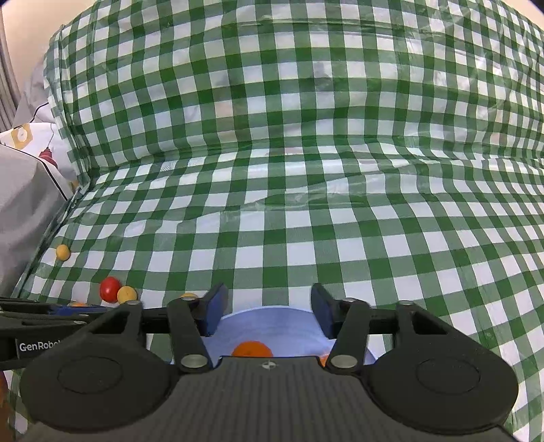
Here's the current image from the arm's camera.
Q1. Can you measure the red tomato seen at (111, 289) to the plate seen at (272, 323)? (Unit: cm) Answer in JSON.
A1. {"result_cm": 20.6}

Q2. Tell me how far into the scene the red tomato seen at (111, 289) sits, measured from the camera. (Unit: cm) Answer in JSON.
A2. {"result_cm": 26.8}

Q3. Please verify whether the lens is less than 50cm from the plate seen at (272, 323). Answer in JSON.
A3. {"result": true}

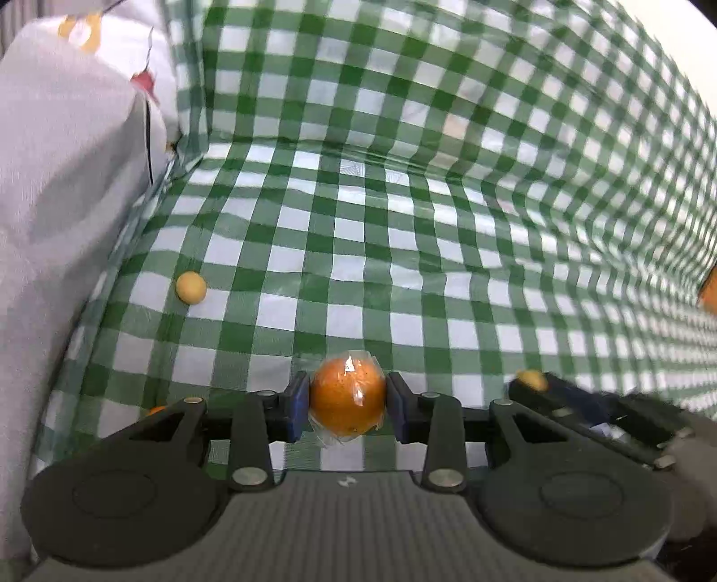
Q4. Can you measure the green checked cloth seen at (358, 277) to the small yellow fruit seen at (191, 288)? (Unit: cm) Answer in JSON.
A4. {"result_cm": 15.9}

Q5. Tell me how far into the scene the green checked cloth seen at (358, 277) sits, measured from the camera. (Unit: cm) Answer in JSON.
A5. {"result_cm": 33.0}

Q6. Please verify whether the lens is less than 11cm from the small yellow fruit seen at (191, 288). Answer in JSON.
A6. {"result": false}

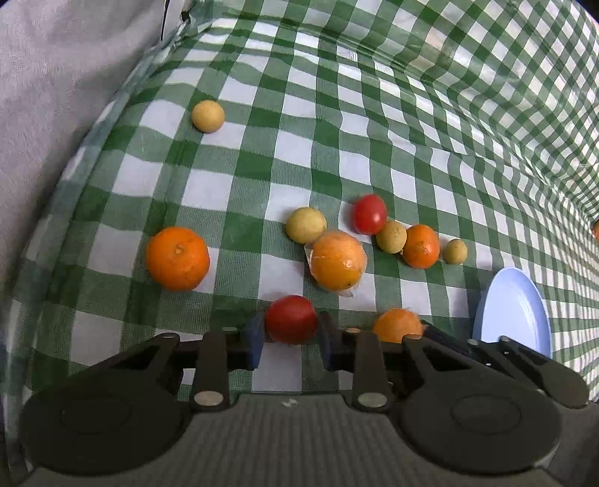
Q7. Can you measure the red tomato seen at (291, 318) to the green-and-white checked cloth seen at (284, 150)? (Unit: cm) Answer in JSON.
A7. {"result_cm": 15.0}

Q8. Tell me how far into the scene pixel (216, 129) sits, measured from the camera. (Unit: cm) Answer in JSON.
A8. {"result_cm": 21.2}

Q9. Please verify whether the lens is less than 11cm from the green-and-white checked cloth seen at (284, 150). Answer in JSON.
A9. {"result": false}

